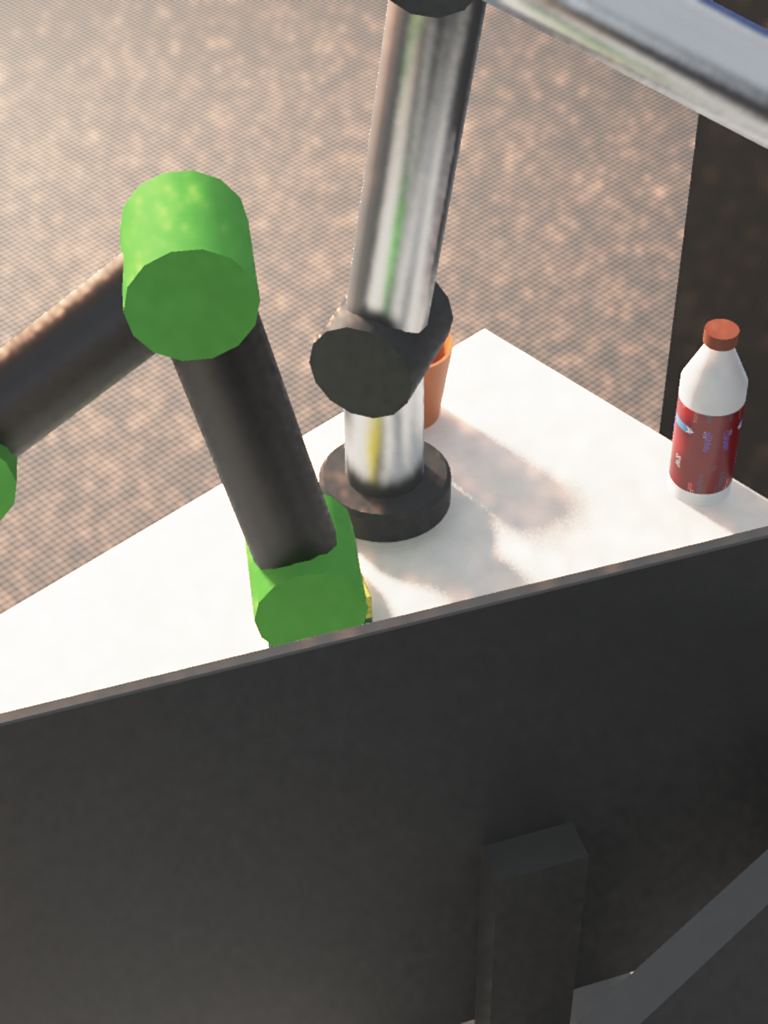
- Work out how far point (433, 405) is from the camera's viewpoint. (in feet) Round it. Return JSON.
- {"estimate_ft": 5}
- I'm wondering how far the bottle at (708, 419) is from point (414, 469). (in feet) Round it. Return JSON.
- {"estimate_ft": 1}
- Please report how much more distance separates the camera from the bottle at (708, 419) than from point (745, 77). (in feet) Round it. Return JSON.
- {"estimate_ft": 1}
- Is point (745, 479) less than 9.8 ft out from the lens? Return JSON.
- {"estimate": true}
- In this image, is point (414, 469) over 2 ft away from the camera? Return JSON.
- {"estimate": true}
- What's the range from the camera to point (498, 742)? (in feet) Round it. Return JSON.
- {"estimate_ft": 3}
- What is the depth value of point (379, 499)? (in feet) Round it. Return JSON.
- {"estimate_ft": 5}
